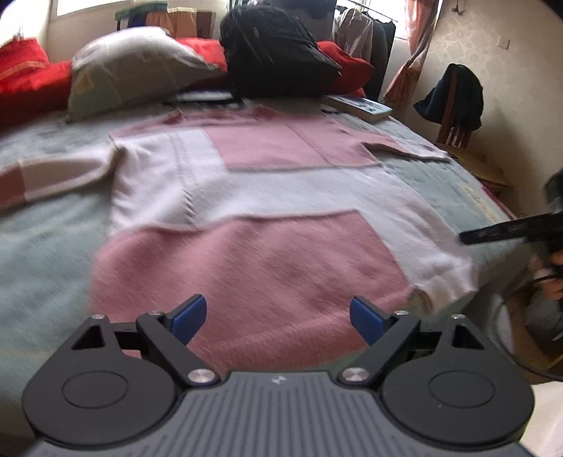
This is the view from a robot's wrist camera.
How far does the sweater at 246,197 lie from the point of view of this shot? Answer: 0.303m
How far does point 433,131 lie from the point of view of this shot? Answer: 1.580m
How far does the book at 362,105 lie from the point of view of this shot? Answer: 0.812m
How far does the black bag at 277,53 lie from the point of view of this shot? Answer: 0.595m
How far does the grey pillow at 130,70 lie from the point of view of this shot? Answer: 0.515m
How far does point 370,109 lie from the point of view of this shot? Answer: 0.791m
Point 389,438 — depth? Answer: 0.035m
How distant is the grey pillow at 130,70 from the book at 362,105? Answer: 0.755m
